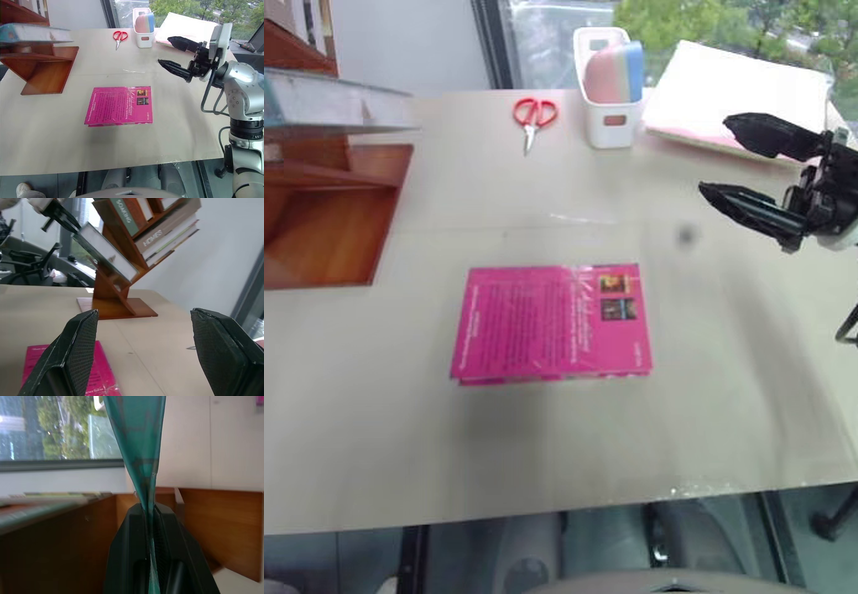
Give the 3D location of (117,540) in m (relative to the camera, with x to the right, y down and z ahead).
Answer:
(-0.006, 0.019, 0.067)

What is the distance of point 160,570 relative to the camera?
0.07 m

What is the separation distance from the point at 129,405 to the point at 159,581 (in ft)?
0.30

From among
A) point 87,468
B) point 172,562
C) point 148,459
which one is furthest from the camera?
point 87,468

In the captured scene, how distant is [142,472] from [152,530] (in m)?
0.03

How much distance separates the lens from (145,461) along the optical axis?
0.290ft

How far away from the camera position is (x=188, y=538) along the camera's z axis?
0.219 feet

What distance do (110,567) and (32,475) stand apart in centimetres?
90.8

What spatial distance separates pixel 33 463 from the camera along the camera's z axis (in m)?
0.81

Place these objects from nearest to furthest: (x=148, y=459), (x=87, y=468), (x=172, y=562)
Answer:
(x=172, y=562) → (x=148, y=459) → (x=87, y=468)

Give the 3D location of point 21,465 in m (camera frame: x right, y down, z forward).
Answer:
(-0.553, -0.150, 0.796)

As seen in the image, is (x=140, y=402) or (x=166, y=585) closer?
(x=166, y=585)

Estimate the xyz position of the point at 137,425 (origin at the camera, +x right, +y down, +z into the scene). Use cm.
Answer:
(0.2, -4.0, 9.1)

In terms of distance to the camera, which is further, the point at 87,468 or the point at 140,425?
the point at 87,468

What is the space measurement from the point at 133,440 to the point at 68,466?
32.92 inches

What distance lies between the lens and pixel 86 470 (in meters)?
0.88

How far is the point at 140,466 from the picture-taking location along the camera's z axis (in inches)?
3.46

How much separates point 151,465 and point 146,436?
0.02 meters

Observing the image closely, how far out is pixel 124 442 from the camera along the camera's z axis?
0.294 feet

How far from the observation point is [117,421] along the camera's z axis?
0.298ft

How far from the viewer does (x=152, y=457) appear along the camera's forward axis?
0.09 m
